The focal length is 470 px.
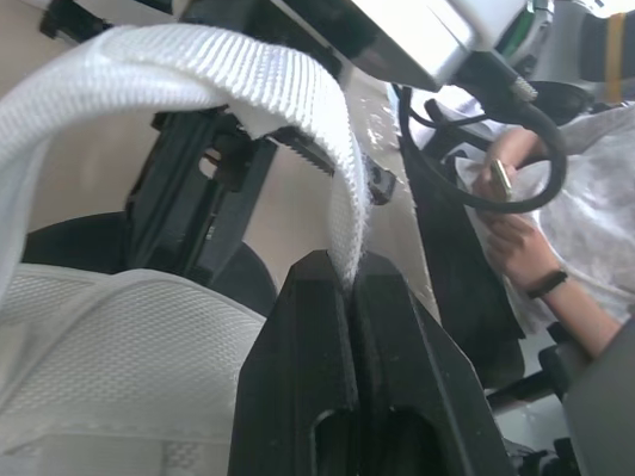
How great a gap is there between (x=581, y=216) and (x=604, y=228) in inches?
1.56

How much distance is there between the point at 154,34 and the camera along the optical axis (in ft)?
0.213

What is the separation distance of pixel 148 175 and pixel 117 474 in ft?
0.261

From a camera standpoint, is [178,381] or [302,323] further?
[178,381]

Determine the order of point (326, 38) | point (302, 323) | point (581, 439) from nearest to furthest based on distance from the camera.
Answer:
point (302, 323), point (326, 38), point (581, 439)

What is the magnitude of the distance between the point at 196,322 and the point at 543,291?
2.525 ft

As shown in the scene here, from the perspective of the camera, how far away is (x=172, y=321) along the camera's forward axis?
3.82 inches

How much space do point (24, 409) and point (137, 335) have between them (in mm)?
23

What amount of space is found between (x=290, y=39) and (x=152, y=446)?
0.110m

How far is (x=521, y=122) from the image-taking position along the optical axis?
5.27 inches

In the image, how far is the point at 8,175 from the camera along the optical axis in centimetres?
6.3

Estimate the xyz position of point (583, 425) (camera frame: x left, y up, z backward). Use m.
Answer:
(-0.144, -0.102, -0.257)

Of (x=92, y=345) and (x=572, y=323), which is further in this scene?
(x=572, y=323)

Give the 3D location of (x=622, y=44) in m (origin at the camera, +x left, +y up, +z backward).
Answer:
(-0.173, 0.109, -0.273)

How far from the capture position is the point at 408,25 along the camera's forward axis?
0.095 meters

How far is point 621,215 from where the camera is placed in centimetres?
81.7

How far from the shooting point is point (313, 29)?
13.0 cm

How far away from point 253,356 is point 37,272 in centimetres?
5.6

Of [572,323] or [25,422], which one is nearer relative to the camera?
[25,422]

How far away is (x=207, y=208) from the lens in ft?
0.430

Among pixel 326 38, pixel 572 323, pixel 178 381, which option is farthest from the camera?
pixel 572 323

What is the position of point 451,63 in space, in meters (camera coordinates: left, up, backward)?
(-0.028, 0.037, -0.101)

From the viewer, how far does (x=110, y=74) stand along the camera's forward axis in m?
0.061
